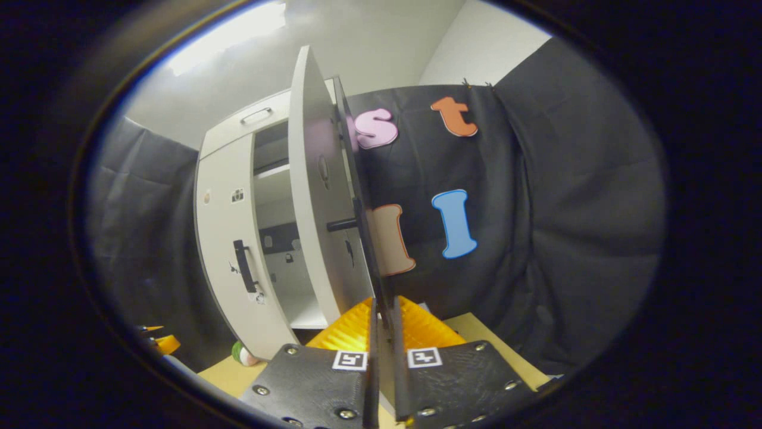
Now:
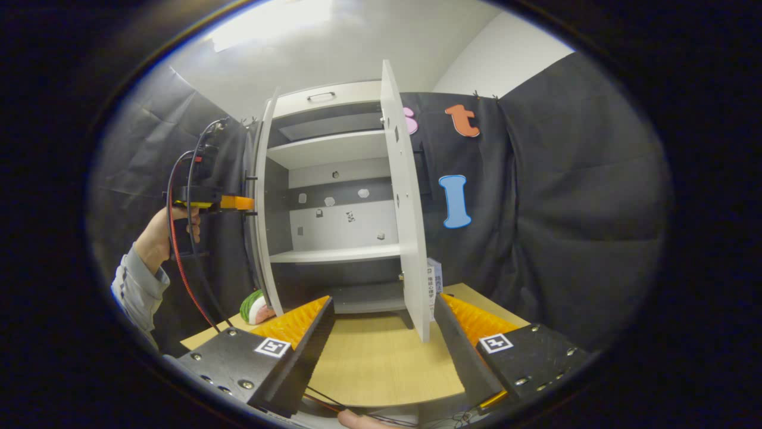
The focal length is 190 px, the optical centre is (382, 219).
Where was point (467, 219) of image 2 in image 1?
[471, 244]
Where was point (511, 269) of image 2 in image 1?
[526, 291]
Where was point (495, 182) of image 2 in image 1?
[504, 192]
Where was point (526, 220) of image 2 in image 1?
[543, 234]
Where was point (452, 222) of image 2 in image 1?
[453, 251]
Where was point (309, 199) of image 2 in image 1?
[275, 243]
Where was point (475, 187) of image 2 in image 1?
[479, 202]
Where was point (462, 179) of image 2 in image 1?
[461, 194]
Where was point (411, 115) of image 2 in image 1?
[387, 118]
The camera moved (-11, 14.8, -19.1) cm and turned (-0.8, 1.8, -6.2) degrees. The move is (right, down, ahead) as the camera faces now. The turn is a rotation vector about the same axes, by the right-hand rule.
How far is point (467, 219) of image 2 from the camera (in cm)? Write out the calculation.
Same point in image 1: (471, 244)
Lens distortion: too large to triangulate
Depth by eye: about 92.6 cm
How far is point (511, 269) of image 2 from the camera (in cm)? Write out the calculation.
Same point in image 1: (526, 291)
Lens distortion: too large to triangulate
Depth by eye: about 94.3 cm
